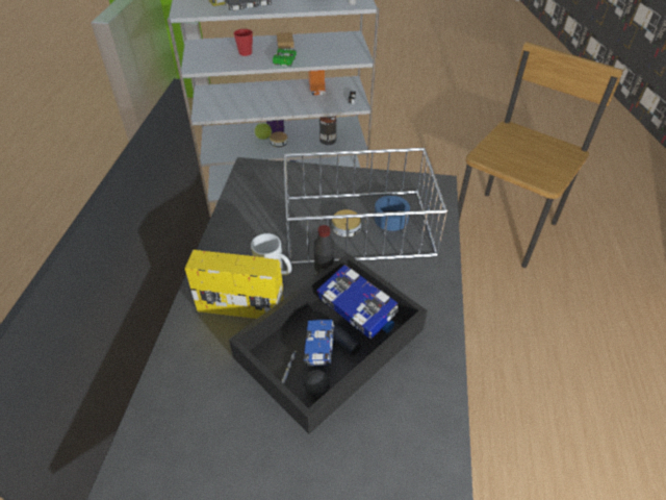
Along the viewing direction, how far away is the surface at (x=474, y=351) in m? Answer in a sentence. The surface at (x=474, y=351) sits about 2.19 m away.
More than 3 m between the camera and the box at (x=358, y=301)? No
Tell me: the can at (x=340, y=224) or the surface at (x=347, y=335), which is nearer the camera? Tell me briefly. Looks like the surface at (x=347, y=335).
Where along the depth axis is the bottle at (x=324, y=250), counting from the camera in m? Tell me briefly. Maybe 1.30 m.
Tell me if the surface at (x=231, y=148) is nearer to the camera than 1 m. No
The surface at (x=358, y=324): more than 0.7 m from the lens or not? Yes
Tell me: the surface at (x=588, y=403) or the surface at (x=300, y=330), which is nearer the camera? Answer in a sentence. It looks like the surface at (x=300, y=330) is nearer.
